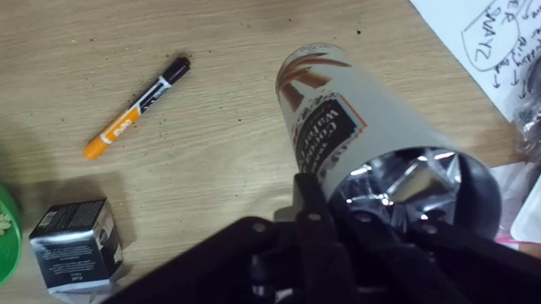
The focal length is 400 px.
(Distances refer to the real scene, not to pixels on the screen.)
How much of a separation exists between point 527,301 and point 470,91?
0.410 meters

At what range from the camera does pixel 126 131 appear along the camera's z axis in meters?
0.433

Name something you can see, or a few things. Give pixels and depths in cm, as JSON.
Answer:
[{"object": "can", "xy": [376, 111], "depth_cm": 17.3}]

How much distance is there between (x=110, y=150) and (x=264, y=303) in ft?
1.207

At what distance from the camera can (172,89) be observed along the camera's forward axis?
0.421 m

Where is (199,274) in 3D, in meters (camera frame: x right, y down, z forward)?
(-0.018, 0.030, 0.097)

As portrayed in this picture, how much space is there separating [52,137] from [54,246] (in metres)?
0.119

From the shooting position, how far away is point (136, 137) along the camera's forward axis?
436 millimetres

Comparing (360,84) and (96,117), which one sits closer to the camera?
(360,84)

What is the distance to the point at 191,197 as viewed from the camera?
1.555 ft

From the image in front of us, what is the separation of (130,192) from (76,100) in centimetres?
12.1

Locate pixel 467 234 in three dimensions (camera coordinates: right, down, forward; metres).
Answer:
(0.059, 0.025, 0.122)

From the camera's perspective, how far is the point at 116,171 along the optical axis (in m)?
0.450

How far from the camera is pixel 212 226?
1.621ft

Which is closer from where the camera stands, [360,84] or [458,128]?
[360,84]

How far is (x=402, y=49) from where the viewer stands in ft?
1.424

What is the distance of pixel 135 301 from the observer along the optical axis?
8.7 cm

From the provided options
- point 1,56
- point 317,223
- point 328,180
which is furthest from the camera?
point 1,56
